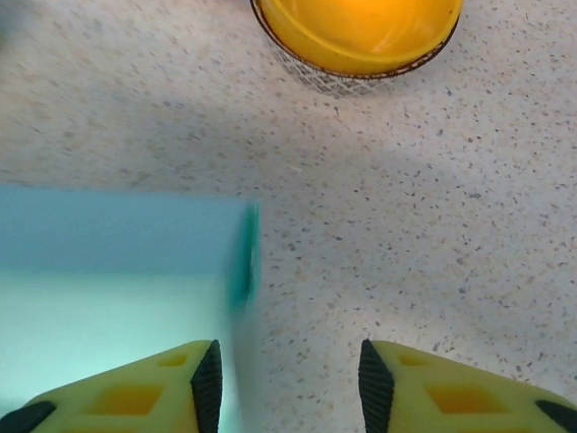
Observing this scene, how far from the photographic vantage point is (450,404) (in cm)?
7.1

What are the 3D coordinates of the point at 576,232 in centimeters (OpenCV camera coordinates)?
(18.0, 1.0, 24.8)

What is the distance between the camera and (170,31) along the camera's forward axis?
26.8cm

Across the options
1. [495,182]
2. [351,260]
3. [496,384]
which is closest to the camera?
[496,384]

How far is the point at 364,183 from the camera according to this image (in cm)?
24.7

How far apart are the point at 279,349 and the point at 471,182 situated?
15.7cm

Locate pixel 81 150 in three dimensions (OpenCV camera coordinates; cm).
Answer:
(-12.6, -4.0, 24.1)

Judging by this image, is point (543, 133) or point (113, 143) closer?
point (113, 143)

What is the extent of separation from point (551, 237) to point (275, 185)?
174 millimetres

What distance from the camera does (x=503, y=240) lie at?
0.243 metres

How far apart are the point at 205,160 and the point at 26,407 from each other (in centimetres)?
19.4

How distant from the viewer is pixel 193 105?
10.02 inches

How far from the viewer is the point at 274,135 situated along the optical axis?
252 millimetres

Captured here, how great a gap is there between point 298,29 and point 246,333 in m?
0.157

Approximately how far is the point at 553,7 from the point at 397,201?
20.5 cm

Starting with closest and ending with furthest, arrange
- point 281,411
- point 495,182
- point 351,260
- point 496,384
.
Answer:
point 496,384 → point 281,411 → point 351,260 → point 495,182

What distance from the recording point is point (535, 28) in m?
0.290

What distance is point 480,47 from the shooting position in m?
0.282

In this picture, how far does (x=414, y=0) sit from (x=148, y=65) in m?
0.169

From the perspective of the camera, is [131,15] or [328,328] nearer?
[328,328]

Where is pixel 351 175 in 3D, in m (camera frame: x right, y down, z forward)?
(0.039, -0.026, 0.248)

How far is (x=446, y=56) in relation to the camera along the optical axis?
0.912 feet

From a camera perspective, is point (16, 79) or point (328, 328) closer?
point (328, 328)
